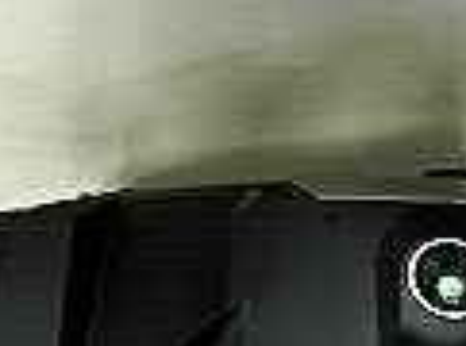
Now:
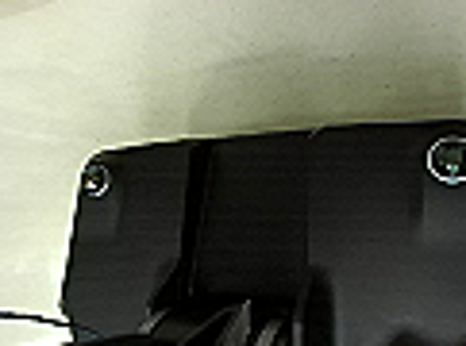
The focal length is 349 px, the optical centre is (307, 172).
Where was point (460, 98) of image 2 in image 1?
[460, 123]
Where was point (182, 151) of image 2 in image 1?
[63, 225]
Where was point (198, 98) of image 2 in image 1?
[133, 120]
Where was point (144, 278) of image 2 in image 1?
out of view
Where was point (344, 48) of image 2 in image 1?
[309, 56]
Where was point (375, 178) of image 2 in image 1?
[326, 297]
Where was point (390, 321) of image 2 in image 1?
out of view
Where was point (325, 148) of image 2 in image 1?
[251, 239]
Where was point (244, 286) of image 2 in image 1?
out of view
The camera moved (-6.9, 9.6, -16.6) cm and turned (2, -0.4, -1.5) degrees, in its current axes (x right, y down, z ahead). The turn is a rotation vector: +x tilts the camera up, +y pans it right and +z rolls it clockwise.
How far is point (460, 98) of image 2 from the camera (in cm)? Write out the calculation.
Same point in image 1: (460, 123)
Lens distortion: small
Without the rotation = (460, 123) rotated by (-2, 0.4, 1.5) degrees = (463, 139)
Disparity in y = 139 − 98 = 41 px
Pixels from centre = 139 − 172 = -33 px
Depth = (focal length × move down − pixels from centre × move ahead) / disparity = (349 × 9.6 − (-33) × (-16.6)) / 41 = (3350.4 − 547.8) / 41 = 2802.6 / 41 = 68.4 cm
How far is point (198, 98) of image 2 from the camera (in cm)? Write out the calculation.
Same point in image 1: (133, 120)
Lens distortion: small
Without the rotation = (133, 120) rotated by (-2, 0.4, 1.5) degrees = (138, 128)
Disparity in x = 138 − 198 = -60 px
Pixels from centre = 138 − 307 = -169 px
Depth = (focal length × move right − pixels from centre × move ahead) / disparity = (349 × (-6.9) − (-169) × (-16.6)) / (-60) = (-2408.1 − 2805.4) / (-60) = -5213.5 / (-60) = 86.9 cm
